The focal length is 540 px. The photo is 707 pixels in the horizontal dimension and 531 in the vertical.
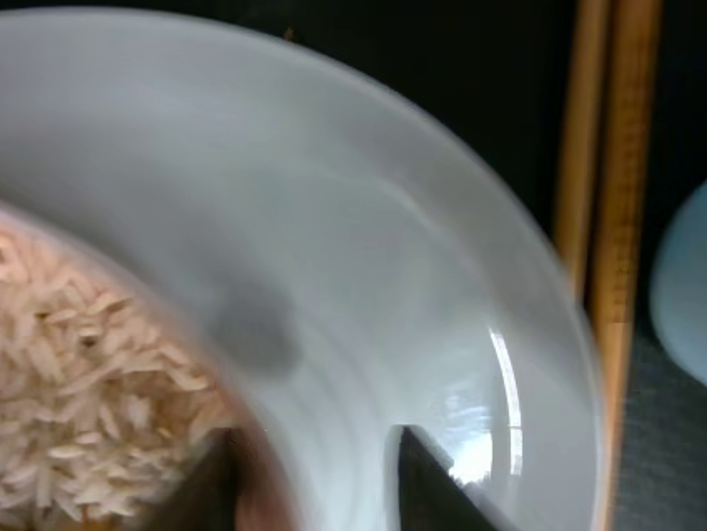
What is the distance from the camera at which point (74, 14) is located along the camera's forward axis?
89 mm

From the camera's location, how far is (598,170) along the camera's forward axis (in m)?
0.125

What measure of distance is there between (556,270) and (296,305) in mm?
59

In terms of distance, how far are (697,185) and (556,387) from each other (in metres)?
0.059

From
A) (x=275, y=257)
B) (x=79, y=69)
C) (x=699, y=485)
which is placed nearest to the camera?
(x=79, y=69)

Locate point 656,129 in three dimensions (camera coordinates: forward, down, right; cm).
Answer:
(12.8, -3.2, 7.0)

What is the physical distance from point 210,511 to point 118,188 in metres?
0.063

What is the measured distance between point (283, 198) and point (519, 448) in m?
0.082

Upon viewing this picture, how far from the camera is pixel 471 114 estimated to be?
0.385 feet

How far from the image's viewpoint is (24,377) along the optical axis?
9.8cm

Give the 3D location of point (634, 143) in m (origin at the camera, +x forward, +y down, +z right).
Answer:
(0.124, -0.027, 0.063)

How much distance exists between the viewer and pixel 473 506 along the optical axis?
0.215 ft

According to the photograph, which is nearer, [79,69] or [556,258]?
[79,69]

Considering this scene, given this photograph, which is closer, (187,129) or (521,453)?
(187,129)

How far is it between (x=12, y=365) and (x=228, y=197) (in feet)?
0.171

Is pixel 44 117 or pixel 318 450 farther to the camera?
pixel 318 450

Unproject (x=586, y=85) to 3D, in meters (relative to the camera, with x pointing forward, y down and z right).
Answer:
(0.120, -0.039, 0.050)

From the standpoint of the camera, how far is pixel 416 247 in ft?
0.387

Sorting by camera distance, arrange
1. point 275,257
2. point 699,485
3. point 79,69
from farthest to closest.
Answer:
point 699,485
point 275,257
point 79,69

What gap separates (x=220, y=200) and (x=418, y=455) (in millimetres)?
61

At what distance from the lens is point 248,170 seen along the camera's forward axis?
0.108 m

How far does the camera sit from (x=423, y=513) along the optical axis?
0.073 metres

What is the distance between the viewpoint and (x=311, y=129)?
10.7 cm
